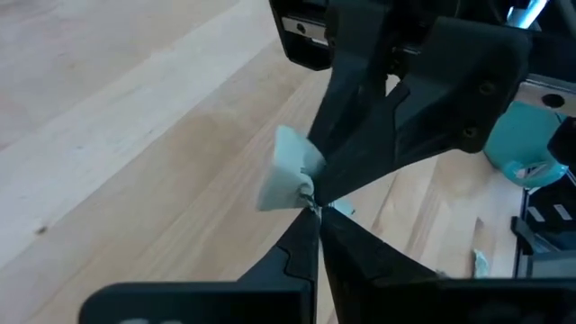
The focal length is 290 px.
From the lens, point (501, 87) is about 9.6 centimeters away.
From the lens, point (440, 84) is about 9.3 centimeters away.
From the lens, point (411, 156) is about 11.1 centimeters away.
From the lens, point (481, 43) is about 8.9 centimeters away.
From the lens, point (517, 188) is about 45.6 centimeters away.
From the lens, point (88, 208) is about 16.5 centimeters away.
